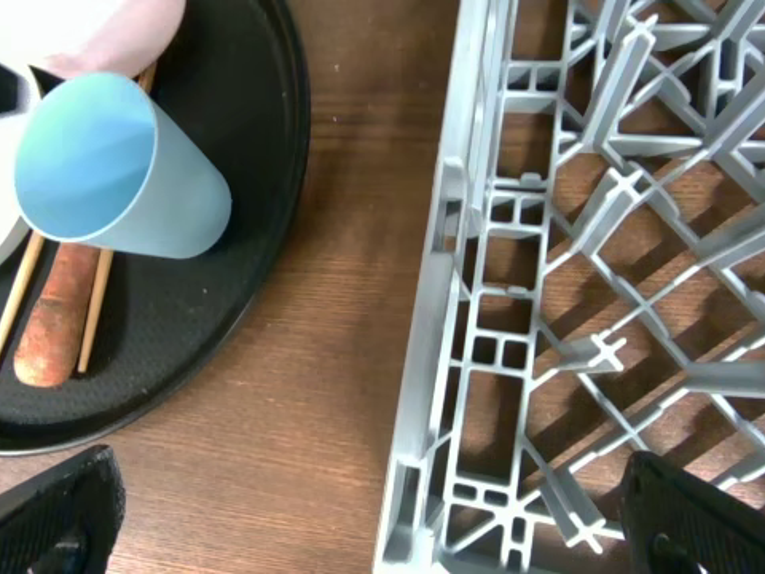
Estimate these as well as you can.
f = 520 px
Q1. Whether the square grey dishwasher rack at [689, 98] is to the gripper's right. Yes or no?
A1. yes

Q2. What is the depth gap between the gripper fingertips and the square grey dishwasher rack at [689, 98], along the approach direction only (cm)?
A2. 17.2 cm

